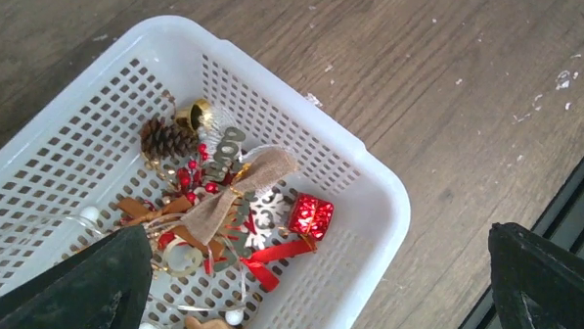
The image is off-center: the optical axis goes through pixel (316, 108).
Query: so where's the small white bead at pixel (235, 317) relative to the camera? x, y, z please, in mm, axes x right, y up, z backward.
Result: -70, -182, -330
